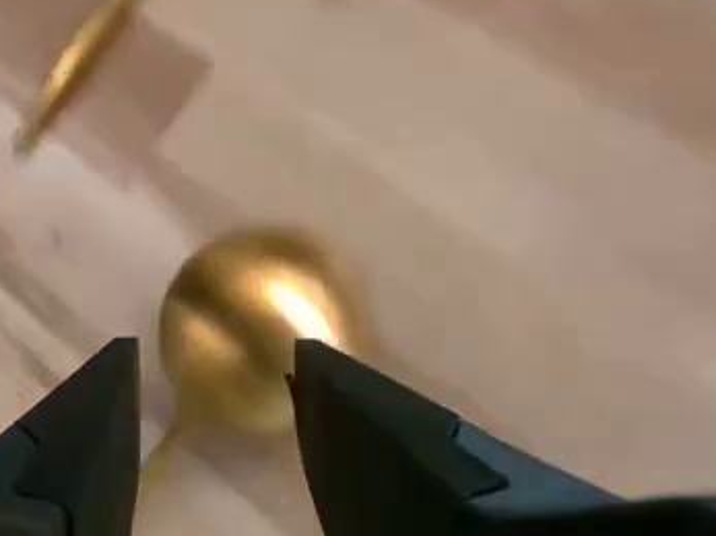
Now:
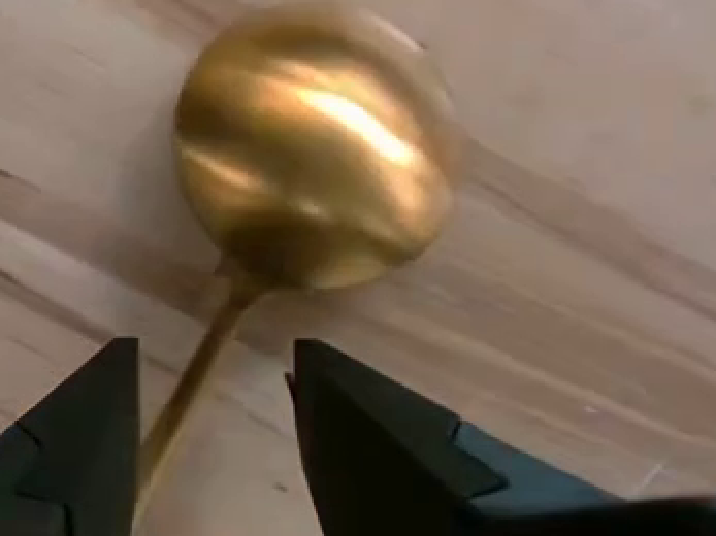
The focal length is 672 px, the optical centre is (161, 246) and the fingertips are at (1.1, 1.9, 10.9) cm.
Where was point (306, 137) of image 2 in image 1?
[264, 314]
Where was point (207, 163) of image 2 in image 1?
[186, 317]
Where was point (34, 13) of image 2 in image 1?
[103, 205]
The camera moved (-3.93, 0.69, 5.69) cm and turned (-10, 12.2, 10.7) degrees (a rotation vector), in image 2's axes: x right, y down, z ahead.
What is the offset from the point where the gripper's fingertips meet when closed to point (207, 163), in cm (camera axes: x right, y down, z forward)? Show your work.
Match in image 1: (186, 317)
Lens distortion: small
Corrected for the turn = (186, 317) rotated by (10, -12.2, -10.7) degrees = (44, 207)
Shift in x = 44 - 207 = -163 px
Pixels from centre = 44 - 161 = -117 px
Depth = (focal length * move right - pixels from centre * move ahead) / shift = (672 * (-3.93) - (-117) * 5.69) / (-163) = (-2640.96 - (-665.73)) / (-163) = -1975.23 / (-163) = 12.1 cm
Right of the camera = (x - centre x) * depth / focal length = (207 - 161) * 12.1 / 672 = 0.8 cm
Down from the camera = (y - centre y) * depth / focal length = (163 - 246) * 12.1 / 672 = -1.5 cm
Offset = (right, down, depth) - fingertips = (0.8, -1.5, 12.1) - (1.1, 1.9, 10.9) = (-0.3, -3.4, 1.2) cm
Between the fingers? no
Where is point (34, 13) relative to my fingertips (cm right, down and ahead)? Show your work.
Match in image 1: (103, 205)
Lens distortion: small
Corrected for the turn = (103, 205) rotated by (10, -12.2, -10.7) degrees = (-68, 107)
Shift in x = -68 - 34 = -102 px
Pixels from centre = -68 - 161 = -229 px
Depth = (focal length * move right - pixels from centre * move ahead) / shift = (672 * (-3.93) - (-229) * 5.69) / (-102) = (-2640.96 - (-1303.01)) / (-102) = -1337.95 / (-102) = 13.1 cm
Right of the camera = (x - centre x) * depth / focal length = (34 - 161) * 13.1 / 672 = -2.5 cm
Down from the camera = (y - centre y) * depth / focal length = (13 - 246) * 13.1 / 672 = -4.5 cm
Offset = (right, down, depth) - fingertips = (-2.5, -4.5, 13.1) - (1.1, 1.9, 10.9) = (-3.6, -6.4, 2.2) cm
Between the fingers? no
